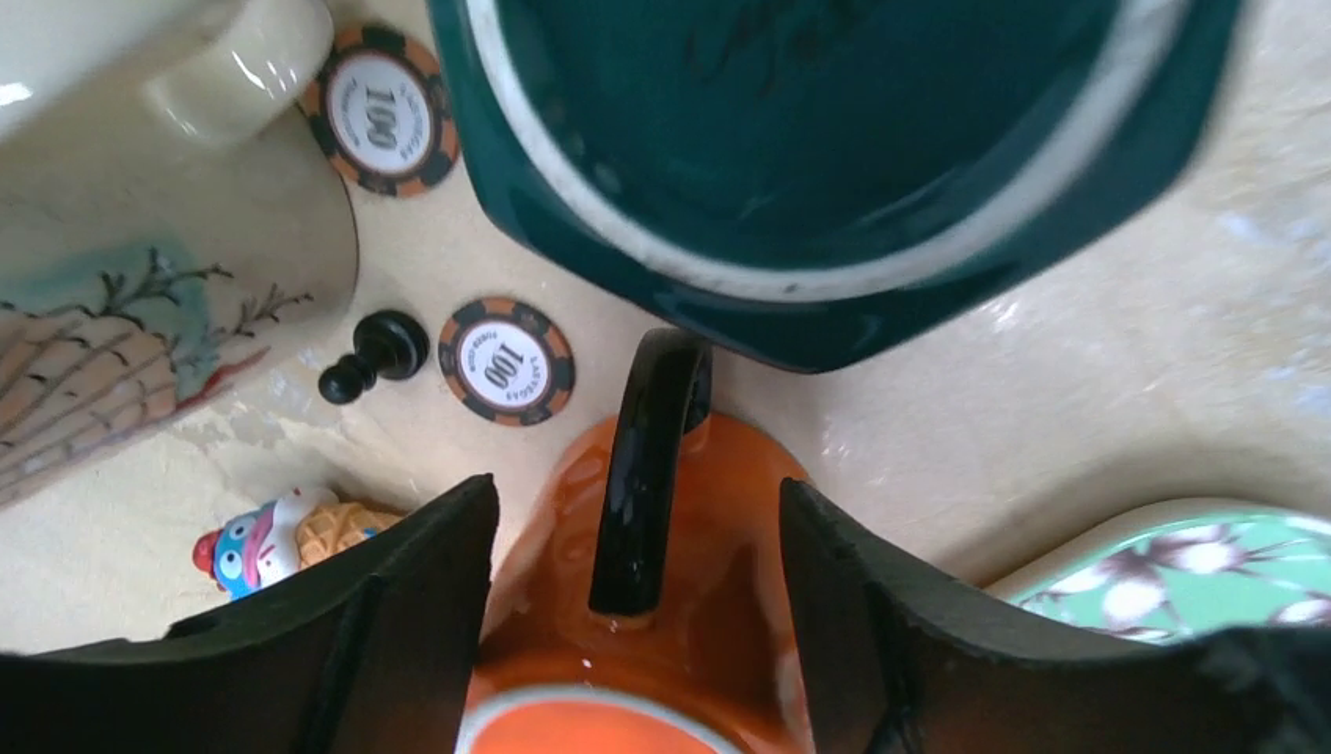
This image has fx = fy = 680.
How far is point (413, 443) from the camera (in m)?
0.213
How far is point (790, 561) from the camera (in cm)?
13.7
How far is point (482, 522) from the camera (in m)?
0.133
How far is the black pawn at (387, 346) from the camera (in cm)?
18.2
